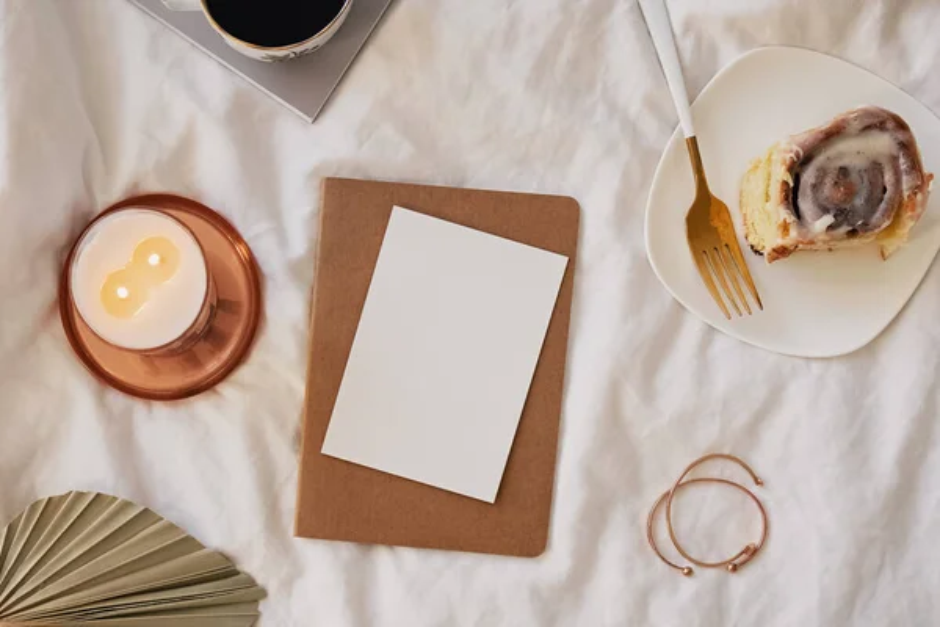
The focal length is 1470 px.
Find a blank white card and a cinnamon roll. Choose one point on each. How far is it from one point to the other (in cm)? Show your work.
Blank white card: pixel (445, 355), depth ≈ 85.4 cm
Cinnamon roll: pixel (837, 187), depth ≈ 80.6 cm
Gap in the image plane ≈ 23.6 cm
Depth gap = 85.4 − 80.6 = 4.8 cm
Straight-line distance = √(gap in the image plane² + depth gap²) = √(23.6² + 4.8²) = 24.1 cm
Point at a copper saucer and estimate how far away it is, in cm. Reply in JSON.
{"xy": [210, 344], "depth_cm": 84.6}
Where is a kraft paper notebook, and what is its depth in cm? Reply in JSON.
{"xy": [331, 345], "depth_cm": 85.3}
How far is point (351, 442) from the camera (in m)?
0.85
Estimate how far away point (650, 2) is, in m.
0.85
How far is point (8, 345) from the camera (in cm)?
83.4
